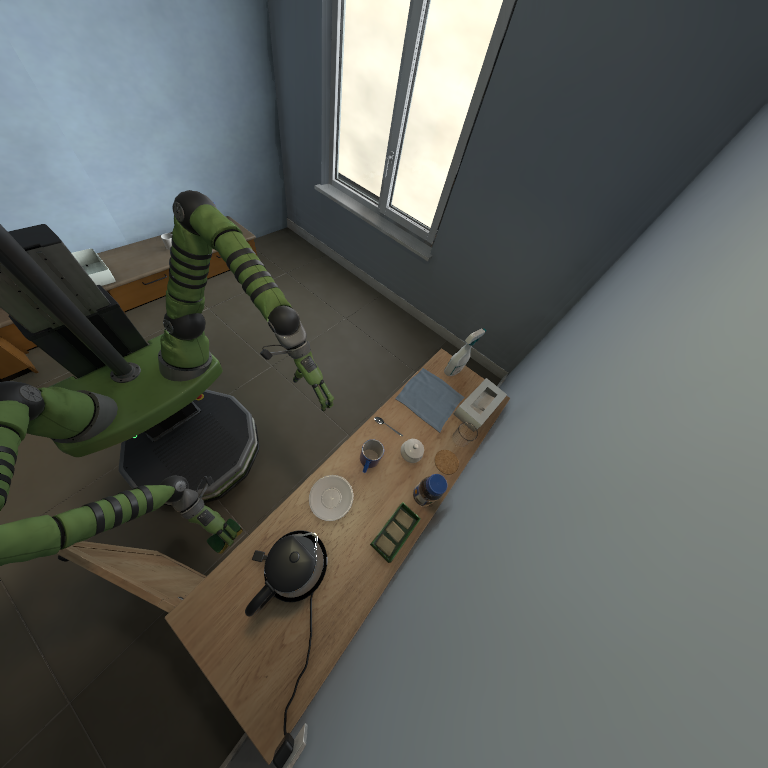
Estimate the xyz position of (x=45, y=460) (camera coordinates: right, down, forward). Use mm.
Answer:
(-1869, 422, 1563)

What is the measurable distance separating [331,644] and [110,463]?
166.3cm

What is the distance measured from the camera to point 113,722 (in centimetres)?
112.6

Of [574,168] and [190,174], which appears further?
[190,174]

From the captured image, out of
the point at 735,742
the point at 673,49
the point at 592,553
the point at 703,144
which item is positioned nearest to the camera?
the point at 735,742

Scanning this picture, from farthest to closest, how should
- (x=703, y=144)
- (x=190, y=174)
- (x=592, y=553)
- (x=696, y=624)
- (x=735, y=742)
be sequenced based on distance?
(x=190, y=174)
(x=703, y=144)
(x=592, y=553)
(x=696, y=624)
(x=735, y=742)

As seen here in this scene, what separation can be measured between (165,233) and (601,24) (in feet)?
9.656

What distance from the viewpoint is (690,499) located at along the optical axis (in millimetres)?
221

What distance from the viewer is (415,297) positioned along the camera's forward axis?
2.627 meters

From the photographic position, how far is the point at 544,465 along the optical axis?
1.638 feet

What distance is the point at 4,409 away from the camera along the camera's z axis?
697mm

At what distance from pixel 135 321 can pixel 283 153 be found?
1981 mm

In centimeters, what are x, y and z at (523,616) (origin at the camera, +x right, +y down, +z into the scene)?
(14.2, 23.6, 28.8)

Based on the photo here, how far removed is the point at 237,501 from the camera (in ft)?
5.333

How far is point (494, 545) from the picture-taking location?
451 millimetres

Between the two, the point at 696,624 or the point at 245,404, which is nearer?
the point at 696,624

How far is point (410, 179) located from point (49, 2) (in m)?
3.250

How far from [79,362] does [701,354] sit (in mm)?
1572

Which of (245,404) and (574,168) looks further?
(245,404)

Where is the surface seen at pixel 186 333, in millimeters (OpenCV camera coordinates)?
(-679, -174, 973)

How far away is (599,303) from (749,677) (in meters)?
1.278

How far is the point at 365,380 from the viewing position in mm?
2249

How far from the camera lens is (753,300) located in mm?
322
